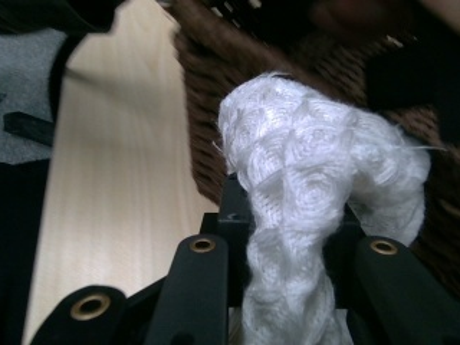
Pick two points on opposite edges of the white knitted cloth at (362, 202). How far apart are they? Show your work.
Actual span ~ 4.5 cm
Edge pixels: (253, 215), (422, 195)
Span in pixels = sqrt((422 - 253)**2 + (215 - 195)**2) = 170 px
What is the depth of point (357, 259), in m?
0.070
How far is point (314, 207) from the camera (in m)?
0.069
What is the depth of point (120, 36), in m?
0.282
